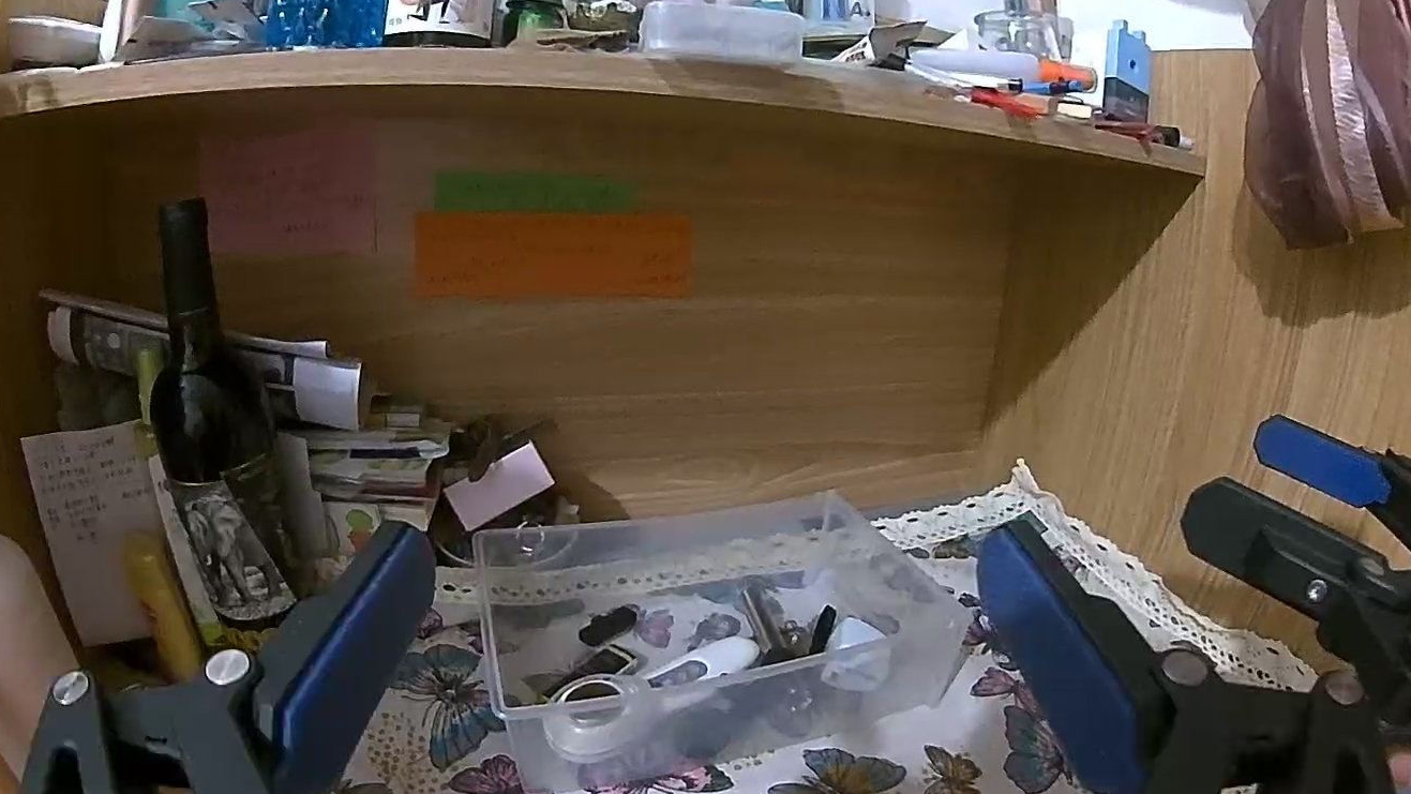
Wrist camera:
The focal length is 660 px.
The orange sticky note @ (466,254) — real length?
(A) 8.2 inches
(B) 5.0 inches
(A)

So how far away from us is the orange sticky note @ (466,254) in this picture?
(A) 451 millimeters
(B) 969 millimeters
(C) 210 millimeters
(A)

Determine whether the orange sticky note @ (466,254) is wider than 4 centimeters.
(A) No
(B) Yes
(B)

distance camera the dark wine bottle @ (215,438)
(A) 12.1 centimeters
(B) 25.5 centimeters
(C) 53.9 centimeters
(B)

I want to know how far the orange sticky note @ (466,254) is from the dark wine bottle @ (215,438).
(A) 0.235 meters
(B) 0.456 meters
(A)

